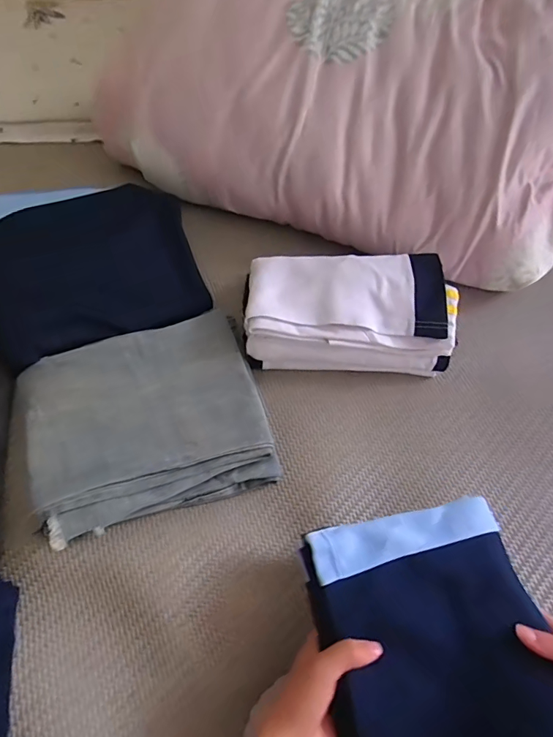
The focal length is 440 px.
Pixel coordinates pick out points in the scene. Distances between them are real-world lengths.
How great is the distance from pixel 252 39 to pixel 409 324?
0.43 metres

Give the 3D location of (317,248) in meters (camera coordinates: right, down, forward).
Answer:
(0.062, -0.183, 0.669)

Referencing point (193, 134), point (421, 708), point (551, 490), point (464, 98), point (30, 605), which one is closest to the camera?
point (421, 708)

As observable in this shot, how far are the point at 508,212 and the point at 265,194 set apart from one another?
1.084 ft

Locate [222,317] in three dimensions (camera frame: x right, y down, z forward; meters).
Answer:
(-0.070, -0.066, 0.571)

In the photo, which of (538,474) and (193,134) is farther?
(193,134)

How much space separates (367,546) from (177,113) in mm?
613

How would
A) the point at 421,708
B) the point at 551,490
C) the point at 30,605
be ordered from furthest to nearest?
1. the point at 551,490
2. the point at 30,605
3. the point at 421,708

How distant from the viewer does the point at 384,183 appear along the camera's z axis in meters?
0.60

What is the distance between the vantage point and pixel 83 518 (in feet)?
1.41

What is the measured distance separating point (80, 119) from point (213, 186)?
1.112 ft

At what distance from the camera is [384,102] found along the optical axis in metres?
0.58

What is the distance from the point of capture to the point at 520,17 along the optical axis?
613mm

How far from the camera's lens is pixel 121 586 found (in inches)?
17.15

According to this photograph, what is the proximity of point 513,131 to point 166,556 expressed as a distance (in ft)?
2.14

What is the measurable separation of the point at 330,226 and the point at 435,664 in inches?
21.11

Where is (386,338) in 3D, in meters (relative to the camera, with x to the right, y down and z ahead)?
(0.132, -0.036, 0.523)

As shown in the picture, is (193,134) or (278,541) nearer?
(278,541)

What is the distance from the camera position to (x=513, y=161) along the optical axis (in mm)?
557

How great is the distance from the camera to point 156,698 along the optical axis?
0.40m

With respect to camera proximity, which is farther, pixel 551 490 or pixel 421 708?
pixel 551 490

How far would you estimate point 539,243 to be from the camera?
589 millimetres

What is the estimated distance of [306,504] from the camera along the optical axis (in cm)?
48.9
